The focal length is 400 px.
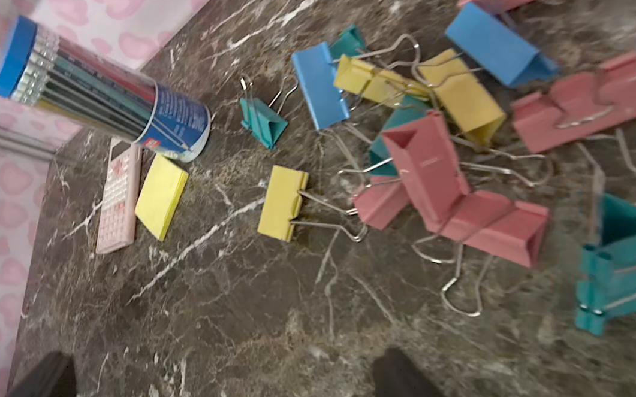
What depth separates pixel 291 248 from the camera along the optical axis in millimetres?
318

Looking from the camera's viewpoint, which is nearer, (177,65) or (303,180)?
(303,180)

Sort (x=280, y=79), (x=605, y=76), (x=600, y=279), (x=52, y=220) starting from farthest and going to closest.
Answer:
(x=52, y=220)
(x=280, y=79)
(x=605, y=76)
(x=600, y=279)

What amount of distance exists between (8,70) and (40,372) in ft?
0.948

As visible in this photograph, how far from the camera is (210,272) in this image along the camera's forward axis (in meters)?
0.367

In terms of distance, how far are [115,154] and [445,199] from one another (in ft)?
1.511

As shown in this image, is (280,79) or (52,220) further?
(52,220)

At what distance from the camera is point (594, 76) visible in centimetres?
21.7

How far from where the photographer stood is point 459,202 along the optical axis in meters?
0.240

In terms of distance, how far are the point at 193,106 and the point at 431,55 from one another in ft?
0.766

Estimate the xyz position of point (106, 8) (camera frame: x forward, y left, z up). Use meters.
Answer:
(0.505, 0.303, 0.257)

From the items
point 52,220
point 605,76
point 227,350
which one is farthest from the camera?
point 52,220

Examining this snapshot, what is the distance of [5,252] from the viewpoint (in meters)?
0.701

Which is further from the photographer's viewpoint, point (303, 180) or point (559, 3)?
point (303, 180)

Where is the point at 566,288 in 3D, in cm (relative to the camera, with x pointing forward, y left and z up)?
(22.1, -10.6, -3.5)

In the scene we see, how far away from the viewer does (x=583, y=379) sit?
212mm

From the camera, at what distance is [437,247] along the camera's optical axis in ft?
0.843

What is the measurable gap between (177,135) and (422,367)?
0.276 metres

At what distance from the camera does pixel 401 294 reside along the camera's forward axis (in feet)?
0.861

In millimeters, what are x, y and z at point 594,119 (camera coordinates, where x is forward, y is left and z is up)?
(215, -119, 35)

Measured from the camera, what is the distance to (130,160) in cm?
48.8

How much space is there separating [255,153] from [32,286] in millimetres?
587

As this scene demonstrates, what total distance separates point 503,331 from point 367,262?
7.7 cm
